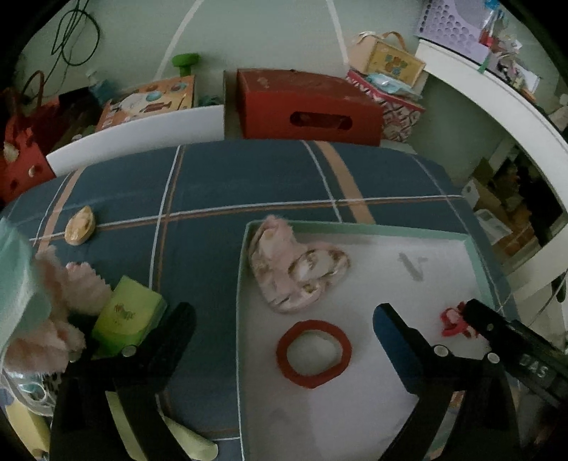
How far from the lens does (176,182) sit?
0.797 feet

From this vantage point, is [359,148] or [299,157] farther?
[359,148]

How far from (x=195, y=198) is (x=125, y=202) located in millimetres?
97

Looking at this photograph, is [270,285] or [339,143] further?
[339,143]

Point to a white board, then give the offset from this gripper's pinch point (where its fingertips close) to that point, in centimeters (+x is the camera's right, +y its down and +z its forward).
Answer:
(142,131), offset (-23.9, -22.7, 14.9)

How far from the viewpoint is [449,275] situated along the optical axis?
0.218 m

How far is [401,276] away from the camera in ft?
0.685

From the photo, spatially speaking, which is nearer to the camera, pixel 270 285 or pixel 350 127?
pixel 270 285

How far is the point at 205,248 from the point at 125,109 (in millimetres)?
408

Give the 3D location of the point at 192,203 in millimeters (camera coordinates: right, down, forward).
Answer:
(-101, -45, 227)

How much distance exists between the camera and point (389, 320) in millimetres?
89

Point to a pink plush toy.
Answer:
(53,319)

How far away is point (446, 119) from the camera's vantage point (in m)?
0.695

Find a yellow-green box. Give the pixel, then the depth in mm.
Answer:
(129, 312), 134 mm

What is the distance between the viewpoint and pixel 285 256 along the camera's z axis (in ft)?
0.496

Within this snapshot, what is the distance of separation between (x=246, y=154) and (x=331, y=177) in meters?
0.124

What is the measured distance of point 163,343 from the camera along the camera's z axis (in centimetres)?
7.0

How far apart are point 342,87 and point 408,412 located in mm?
662

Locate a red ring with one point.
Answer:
(314, 352)

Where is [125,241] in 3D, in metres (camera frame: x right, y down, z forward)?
(-0.169, -0.003, 0.190)

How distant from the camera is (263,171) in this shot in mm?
271

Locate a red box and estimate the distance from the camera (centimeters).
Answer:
(309, 102), 37.7 centimeters
